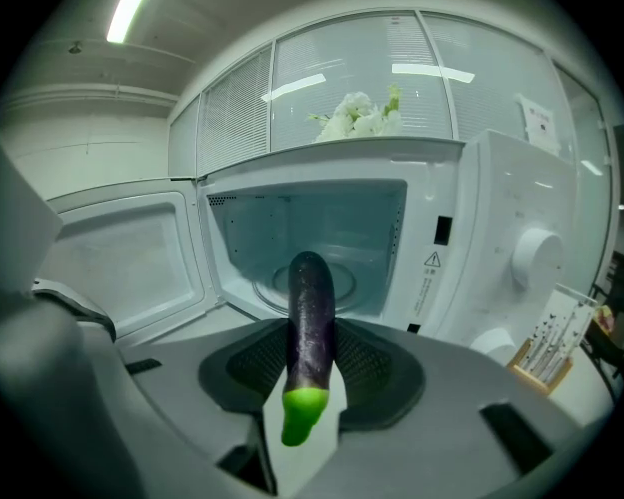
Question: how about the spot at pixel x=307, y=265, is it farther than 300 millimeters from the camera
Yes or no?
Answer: no

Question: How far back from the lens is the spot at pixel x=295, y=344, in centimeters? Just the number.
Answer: 9.4

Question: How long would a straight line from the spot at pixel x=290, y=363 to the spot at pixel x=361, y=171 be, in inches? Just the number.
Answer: 5.9

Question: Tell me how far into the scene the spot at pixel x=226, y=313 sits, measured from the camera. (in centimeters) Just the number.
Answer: 26.5

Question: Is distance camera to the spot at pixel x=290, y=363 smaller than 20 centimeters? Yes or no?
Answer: yes

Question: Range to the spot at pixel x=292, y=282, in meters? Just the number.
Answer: 0.124

